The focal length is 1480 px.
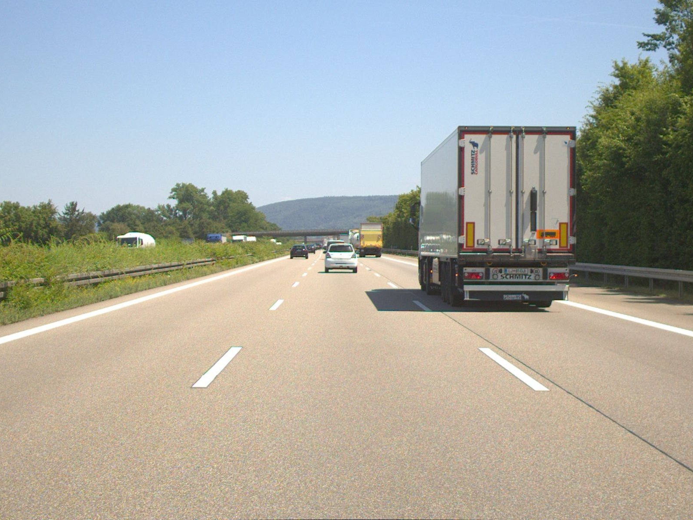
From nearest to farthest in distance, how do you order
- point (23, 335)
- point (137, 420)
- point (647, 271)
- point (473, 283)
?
1. point (137, 420)
2. point (23, 335)
3. point (473, 283)
4. point (647, 271)

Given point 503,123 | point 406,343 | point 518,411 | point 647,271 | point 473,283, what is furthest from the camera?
point 647,271

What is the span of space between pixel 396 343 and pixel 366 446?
10988 mm

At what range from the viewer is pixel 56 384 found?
15.7 meters

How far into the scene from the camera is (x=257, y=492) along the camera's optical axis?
9105mm

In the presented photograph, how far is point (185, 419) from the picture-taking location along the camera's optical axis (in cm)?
1261

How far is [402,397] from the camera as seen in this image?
1456 centimetres

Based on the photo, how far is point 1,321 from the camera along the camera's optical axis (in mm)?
25643

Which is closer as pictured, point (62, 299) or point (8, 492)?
point (8, 492)

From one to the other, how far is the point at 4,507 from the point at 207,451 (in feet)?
8.14

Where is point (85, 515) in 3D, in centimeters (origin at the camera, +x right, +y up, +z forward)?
(-144, -141, 824)

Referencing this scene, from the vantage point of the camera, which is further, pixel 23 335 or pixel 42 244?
pixel 42 244

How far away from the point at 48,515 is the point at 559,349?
13.8 m

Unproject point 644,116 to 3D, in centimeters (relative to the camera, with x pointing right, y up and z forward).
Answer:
(1142, 546, 5677)

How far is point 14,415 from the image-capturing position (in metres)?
12.9

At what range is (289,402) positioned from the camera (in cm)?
1417

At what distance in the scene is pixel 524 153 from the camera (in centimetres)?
3137

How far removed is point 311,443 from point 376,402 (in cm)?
285

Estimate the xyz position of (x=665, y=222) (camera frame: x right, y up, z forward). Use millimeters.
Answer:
(12029, 1382, 55907)

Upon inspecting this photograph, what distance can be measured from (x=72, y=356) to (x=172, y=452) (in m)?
8.97

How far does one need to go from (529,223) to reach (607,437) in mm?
19937

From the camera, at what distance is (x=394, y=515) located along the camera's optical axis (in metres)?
8.31

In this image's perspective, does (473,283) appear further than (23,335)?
Yes
